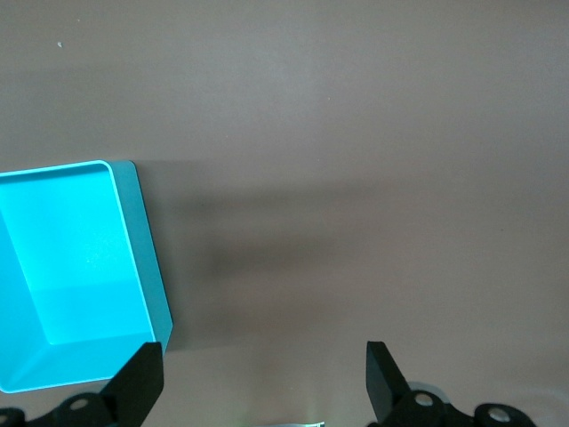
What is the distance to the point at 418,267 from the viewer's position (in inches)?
23.65

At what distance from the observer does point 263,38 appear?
493 mm

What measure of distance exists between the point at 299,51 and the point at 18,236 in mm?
530

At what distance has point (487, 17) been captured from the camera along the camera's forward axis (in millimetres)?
500

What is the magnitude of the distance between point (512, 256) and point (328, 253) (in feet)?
1.08

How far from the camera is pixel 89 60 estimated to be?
1.604 ft

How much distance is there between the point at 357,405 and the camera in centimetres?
67.4

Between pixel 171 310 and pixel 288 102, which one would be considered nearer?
pixel 288 102

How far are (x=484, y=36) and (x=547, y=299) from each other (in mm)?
477

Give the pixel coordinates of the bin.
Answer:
(124,231)

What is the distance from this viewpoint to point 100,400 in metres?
0.11

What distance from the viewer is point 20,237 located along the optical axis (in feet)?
1.81

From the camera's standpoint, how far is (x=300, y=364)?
642 mm

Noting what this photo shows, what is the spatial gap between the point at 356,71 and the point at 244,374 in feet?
1.83

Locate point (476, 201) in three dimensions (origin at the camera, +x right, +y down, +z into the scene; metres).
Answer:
(0.318, -0.027, 0.574)

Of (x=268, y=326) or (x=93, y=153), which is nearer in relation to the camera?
(x=93, y=153)

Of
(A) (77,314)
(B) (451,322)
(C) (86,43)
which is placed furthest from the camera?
(B) (451,322)

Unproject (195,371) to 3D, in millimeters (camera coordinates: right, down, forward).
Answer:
(-171, 285, 635)
